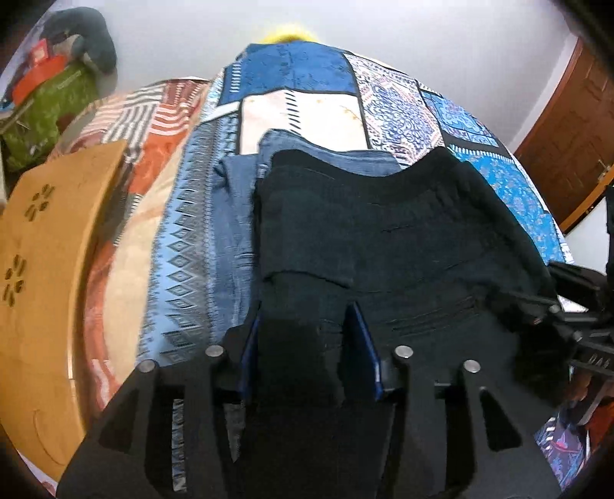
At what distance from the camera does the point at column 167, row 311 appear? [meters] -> Around 0.148 meters.
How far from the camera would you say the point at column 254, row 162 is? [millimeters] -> The depth is 196 millimeters.
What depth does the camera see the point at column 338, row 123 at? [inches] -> Approximately 10.6 inches.
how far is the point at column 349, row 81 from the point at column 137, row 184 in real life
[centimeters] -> They're about 39.6 centimeters apart.
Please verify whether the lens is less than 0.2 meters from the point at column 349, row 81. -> no
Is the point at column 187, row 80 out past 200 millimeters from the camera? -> yes
